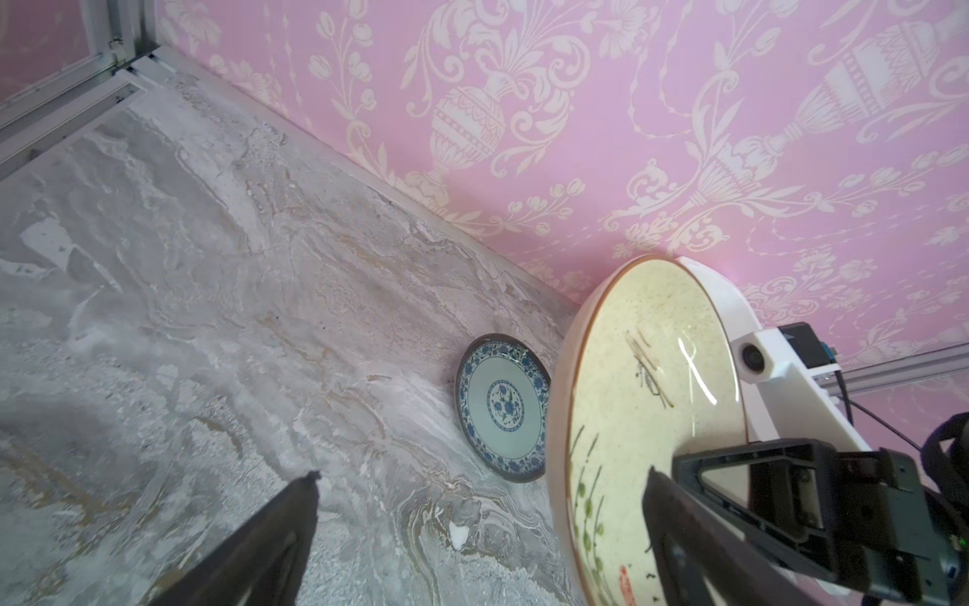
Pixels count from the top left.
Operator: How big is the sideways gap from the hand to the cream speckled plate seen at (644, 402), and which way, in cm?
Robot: right by 10.1
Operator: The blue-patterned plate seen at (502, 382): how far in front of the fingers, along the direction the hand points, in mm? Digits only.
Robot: 254
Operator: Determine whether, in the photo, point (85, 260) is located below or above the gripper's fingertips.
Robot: above
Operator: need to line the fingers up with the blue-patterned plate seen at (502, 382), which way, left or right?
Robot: right
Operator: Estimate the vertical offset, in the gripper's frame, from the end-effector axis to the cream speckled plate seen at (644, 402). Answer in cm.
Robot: down by 5.7
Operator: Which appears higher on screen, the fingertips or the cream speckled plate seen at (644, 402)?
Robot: the cream speckled plate seen at (644, 402)
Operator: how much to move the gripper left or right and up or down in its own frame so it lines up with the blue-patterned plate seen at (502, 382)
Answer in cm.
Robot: right by 3.0 and down by 17.5
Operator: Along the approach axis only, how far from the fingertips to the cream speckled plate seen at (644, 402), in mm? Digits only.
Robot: 94
